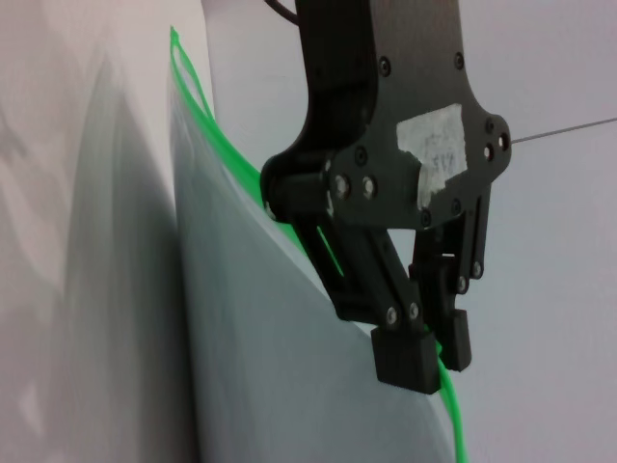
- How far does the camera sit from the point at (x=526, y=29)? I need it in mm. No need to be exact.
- approx. 591 mm
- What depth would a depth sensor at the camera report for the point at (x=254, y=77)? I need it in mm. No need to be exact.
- approx. 642 mm
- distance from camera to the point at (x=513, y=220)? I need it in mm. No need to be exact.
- approx. 503 mm
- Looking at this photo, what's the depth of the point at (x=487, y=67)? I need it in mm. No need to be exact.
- approx. 585 mm
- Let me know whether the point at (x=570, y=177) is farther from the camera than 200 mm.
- yes
